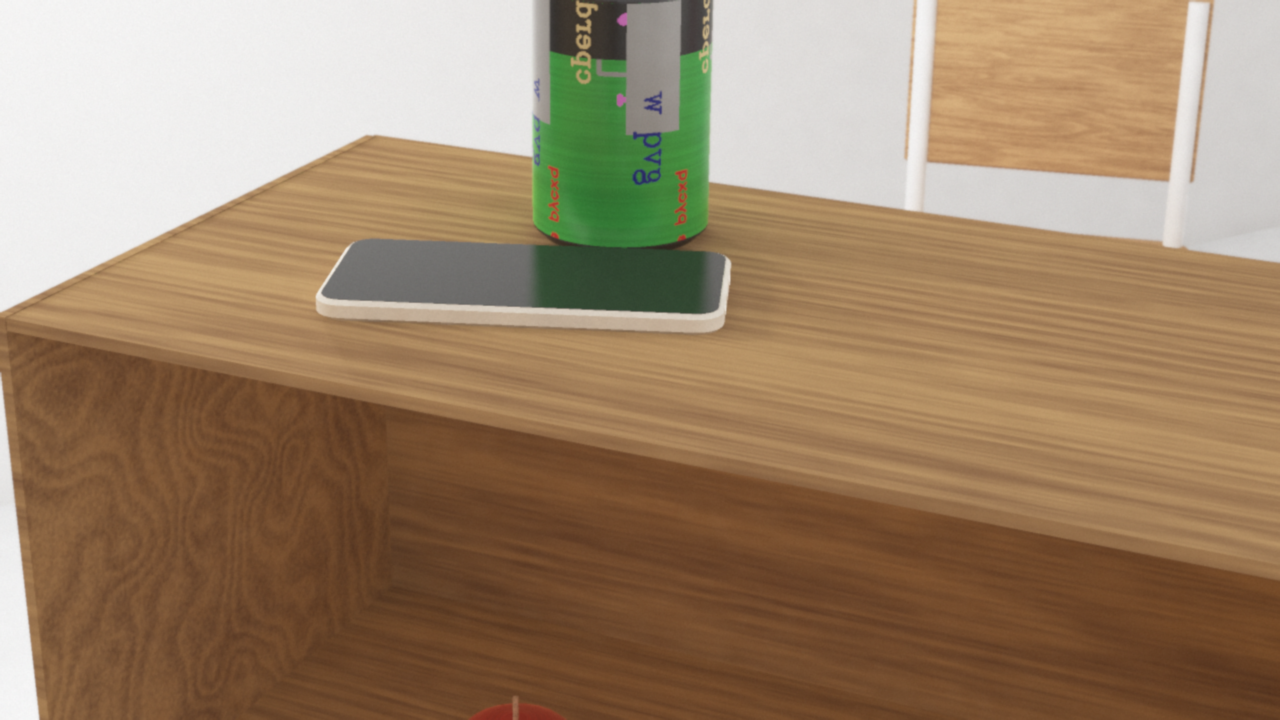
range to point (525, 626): 1079 millimetres.
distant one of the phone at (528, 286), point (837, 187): Point (837, 187).
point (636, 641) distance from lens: 1064 millimetres.
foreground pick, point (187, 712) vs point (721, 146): Point (187, 712).
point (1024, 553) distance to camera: 959 millimetres.
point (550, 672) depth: 1037 millimetres.
